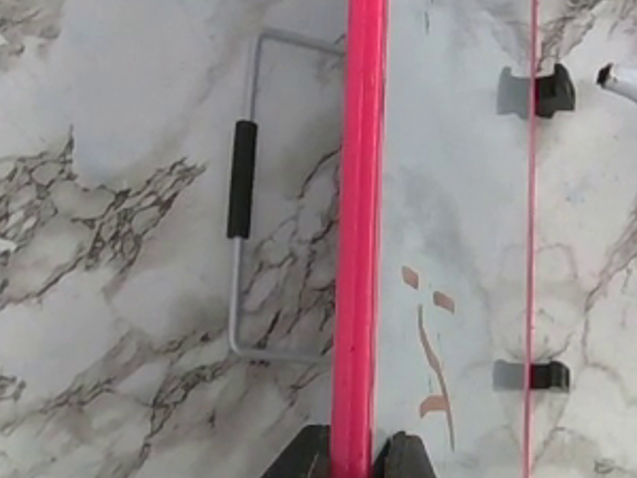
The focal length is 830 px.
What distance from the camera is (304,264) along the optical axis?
396 mm

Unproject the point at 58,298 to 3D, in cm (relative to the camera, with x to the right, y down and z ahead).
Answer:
(-10.8, 2.6, 35.7)

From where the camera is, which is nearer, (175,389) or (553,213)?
(175,389)

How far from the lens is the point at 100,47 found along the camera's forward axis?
0.383 meters

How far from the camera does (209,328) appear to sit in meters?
0.375

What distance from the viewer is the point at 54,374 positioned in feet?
1.148

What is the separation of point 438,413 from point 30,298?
8.94 inches

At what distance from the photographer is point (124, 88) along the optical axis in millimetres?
383

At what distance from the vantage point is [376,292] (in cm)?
13.1

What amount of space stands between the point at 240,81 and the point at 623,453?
281mm

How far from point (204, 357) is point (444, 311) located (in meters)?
0.205

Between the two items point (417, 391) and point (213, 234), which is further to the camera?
point (213, 234)

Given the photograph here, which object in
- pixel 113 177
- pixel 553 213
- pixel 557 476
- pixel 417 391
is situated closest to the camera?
pixel 417 391

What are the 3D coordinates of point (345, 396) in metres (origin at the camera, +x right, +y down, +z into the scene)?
(0.004, 0.024, 0.124)

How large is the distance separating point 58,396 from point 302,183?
14.6 cm

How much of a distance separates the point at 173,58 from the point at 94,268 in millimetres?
102

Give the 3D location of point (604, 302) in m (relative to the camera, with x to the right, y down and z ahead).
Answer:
(0.159, 0.035, 0.452)

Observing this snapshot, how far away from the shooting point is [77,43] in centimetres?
38.0

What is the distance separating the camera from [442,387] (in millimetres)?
184

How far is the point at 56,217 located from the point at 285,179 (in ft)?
0.340

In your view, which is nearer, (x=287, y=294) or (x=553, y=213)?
(x=287, y=294)

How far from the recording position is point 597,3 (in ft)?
1.597

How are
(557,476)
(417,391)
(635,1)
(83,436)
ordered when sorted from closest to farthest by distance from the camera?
(417,391) → (83,436) → (557,476) → (635,1)
